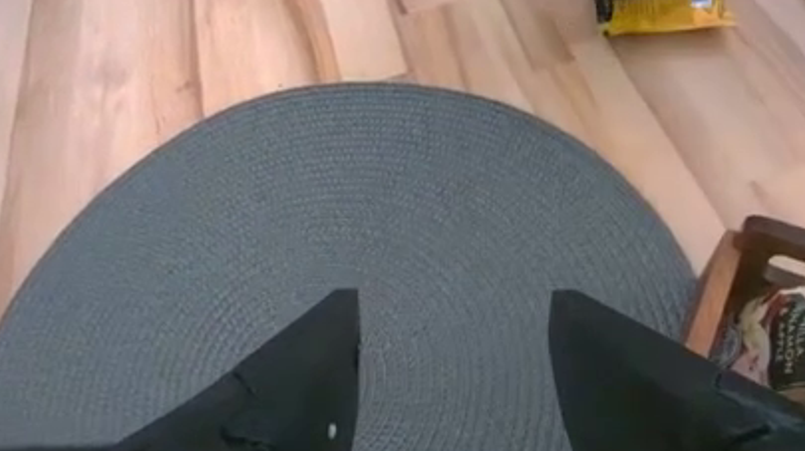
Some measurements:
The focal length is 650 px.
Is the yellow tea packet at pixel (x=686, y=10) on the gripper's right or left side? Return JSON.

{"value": "right"}

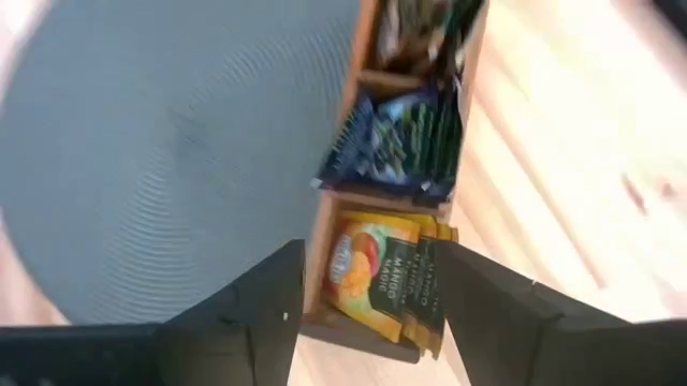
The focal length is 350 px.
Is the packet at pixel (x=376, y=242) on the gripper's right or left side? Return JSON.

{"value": "right"}

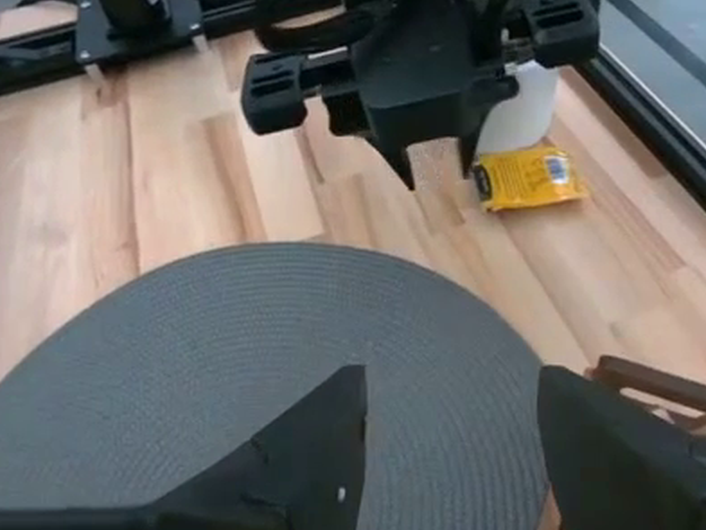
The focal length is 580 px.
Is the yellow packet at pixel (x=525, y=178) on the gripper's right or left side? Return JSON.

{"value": "right"}

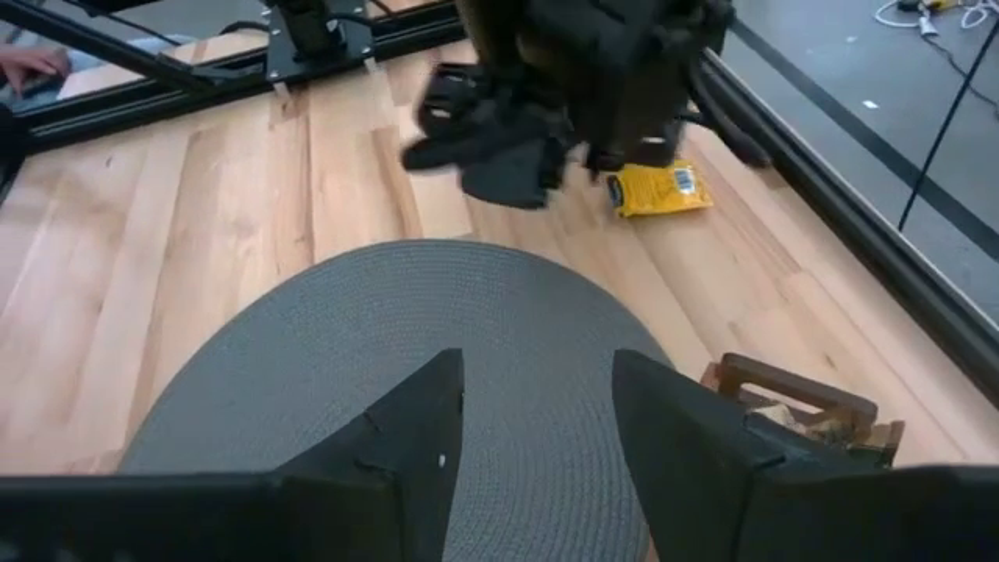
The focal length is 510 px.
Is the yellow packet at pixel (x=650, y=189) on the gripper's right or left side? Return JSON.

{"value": "right"}

